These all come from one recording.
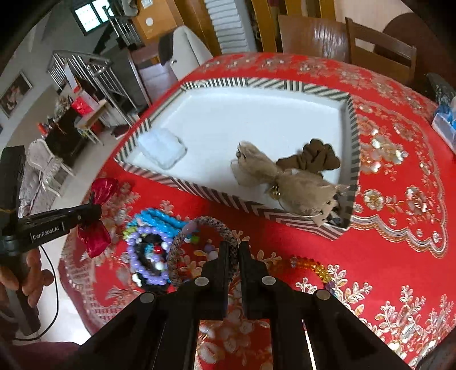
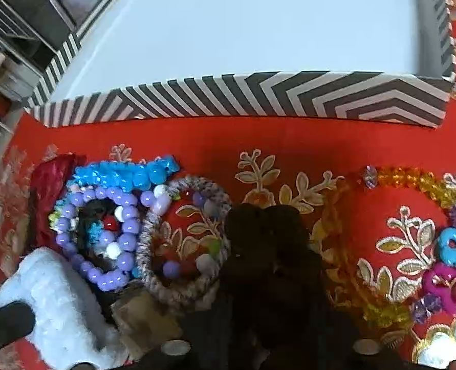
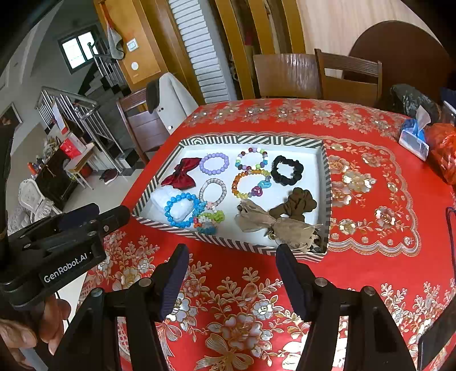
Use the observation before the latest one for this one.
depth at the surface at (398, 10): 6.4 inches
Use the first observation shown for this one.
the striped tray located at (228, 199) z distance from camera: 6.5 inches
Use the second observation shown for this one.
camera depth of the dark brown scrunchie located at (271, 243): 4.3 inches
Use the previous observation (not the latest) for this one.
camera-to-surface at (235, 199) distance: 6.1 inches
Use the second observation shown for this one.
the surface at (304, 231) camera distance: 4.5 inches
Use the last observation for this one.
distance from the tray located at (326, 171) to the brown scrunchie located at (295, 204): 3.3 inches
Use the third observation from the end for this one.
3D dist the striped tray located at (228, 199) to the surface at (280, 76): 13.1 inches
